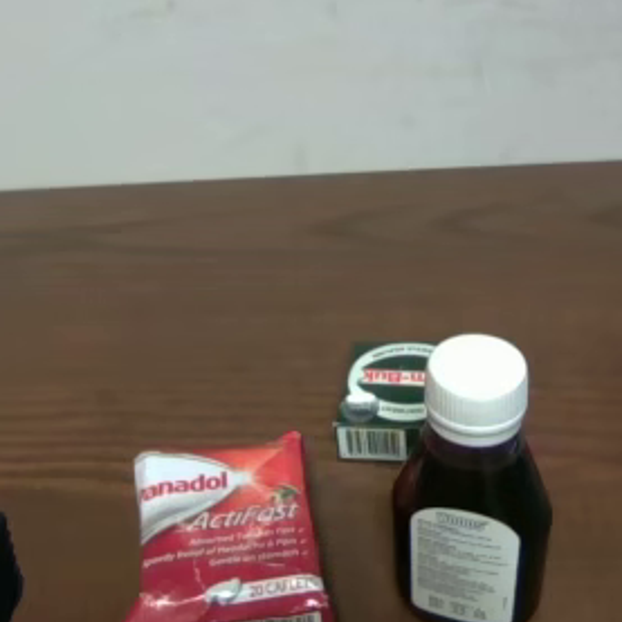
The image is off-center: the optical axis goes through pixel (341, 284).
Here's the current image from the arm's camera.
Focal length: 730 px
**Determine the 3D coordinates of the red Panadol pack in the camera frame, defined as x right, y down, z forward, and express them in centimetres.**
(-3.7, 10.8, 23.7)

